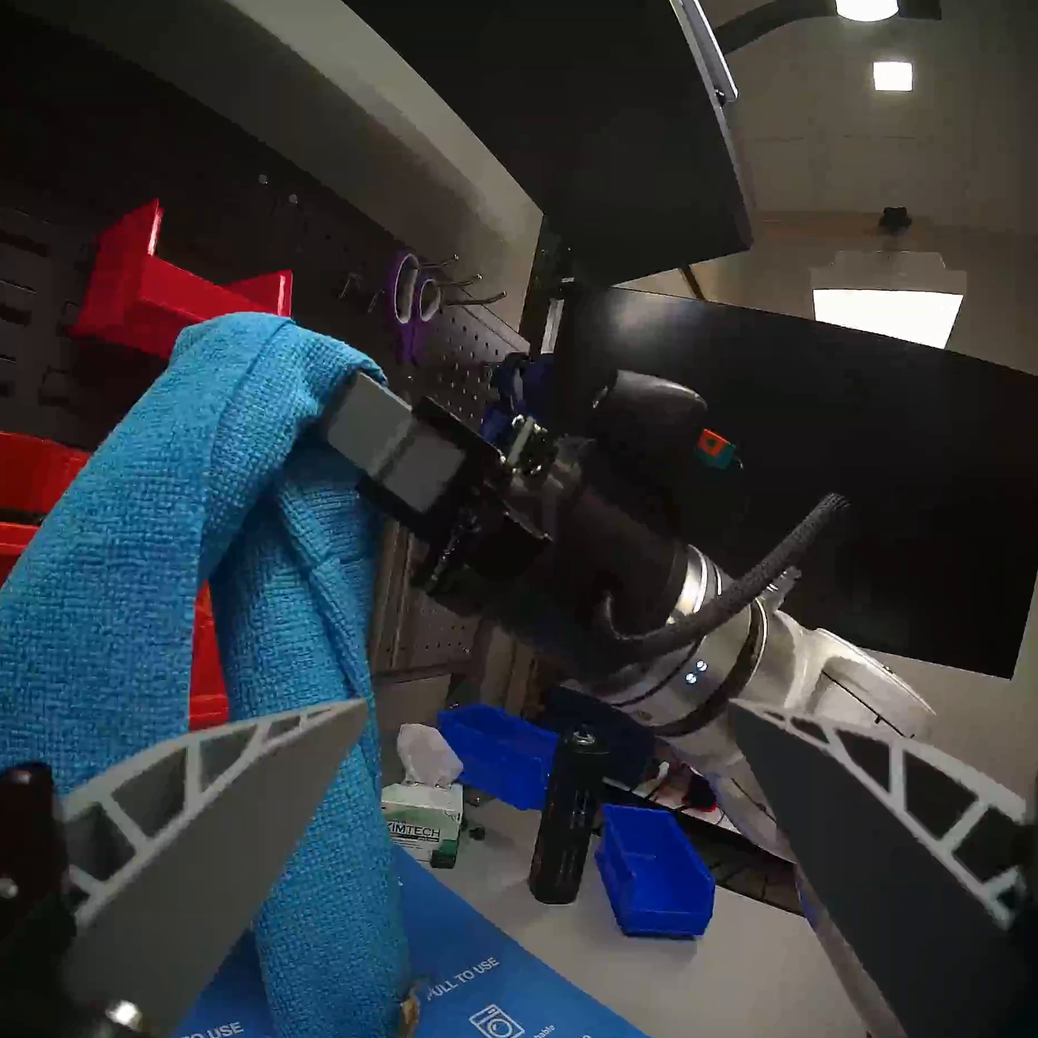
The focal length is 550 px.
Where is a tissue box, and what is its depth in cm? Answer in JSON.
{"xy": [424, 816], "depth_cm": 66.2}
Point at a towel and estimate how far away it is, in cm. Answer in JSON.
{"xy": [213, 482], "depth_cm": 14.3}
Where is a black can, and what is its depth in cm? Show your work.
Location: (573, 788)
Edge pixels: (549, 903), (586, 732)
Apparent size = √((586 − 549)² + (903 − 732)²) = 175 px
Physical size ≈ 21.6 cm
Distance from the camera = focal length × physical size / apparent size = 550 × 21.6 / 175 = 67.9 cm
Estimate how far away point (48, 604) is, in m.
0.115
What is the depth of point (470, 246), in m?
0.845
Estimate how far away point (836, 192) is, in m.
2.053
